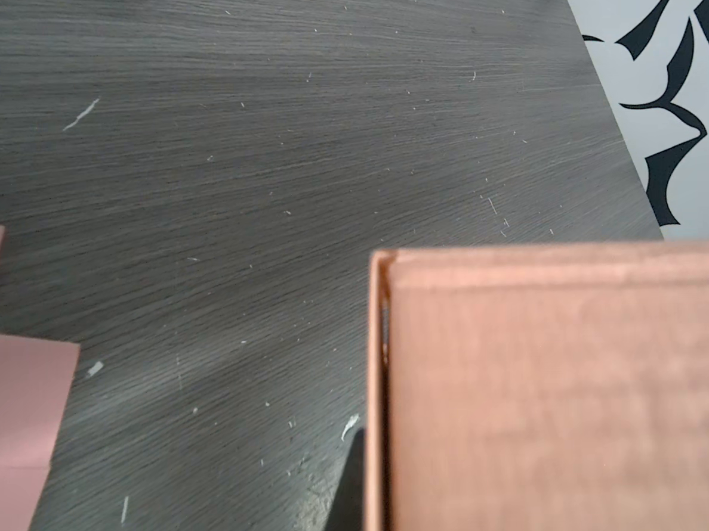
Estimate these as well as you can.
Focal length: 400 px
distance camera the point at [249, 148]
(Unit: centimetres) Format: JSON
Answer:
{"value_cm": 25.0}
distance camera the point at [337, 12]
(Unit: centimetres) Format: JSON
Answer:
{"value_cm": 31.2}
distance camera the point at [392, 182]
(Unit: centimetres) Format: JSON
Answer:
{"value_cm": 30.6}
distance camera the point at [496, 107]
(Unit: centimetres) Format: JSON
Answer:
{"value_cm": 40.5}
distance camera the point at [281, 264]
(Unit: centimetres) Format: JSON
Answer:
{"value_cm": 24.7}
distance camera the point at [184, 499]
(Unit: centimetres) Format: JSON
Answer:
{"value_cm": 20.2}
